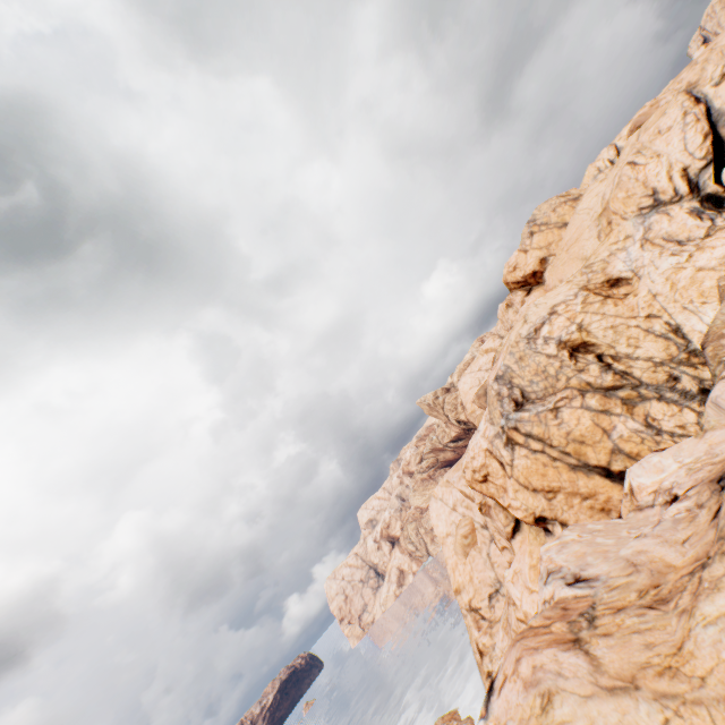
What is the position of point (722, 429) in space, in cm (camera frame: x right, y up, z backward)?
(1570, -294, -1583)

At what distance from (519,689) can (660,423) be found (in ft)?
66.6

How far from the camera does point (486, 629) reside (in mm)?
47469

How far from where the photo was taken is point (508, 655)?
1234 cm

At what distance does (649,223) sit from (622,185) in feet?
12.5

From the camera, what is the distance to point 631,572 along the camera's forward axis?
1286 cm

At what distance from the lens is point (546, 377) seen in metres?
28.7

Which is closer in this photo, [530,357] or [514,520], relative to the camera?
[530,357]

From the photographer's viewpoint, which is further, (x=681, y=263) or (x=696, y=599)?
(x=681, y=263)

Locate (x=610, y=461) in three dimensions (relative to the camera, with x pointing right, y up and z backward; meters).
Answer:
(17.54, -7.02, -25.69)

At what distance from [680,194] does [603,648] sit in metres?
31.0

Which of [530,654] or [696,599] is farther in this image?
[530,654]

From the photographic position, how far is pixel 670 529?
13.5m

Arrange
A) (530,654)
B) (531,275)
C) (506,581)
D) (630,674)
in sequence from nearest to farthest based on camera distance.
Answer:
(630,674) → (530,654) → (506,581) → (531,275)

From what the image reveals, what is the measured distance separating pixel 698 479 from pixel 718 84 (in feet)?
91.7

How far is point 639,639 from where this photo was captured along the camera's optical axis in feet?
32.8

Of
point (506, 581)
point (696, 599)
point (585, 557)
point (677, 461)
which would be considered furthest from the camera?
point (506, 581)

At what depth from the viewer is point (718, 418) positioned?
1611cm

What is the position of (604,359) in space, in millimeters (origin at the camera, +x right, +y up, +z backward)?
(17628, 206, -26422)

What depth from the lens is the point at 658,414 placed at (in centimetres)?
2377

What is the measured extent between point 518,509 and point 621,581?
20.4m

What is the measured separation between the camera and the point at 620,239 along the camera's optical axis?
3014cm

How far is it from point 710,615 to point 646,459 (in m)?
12.5
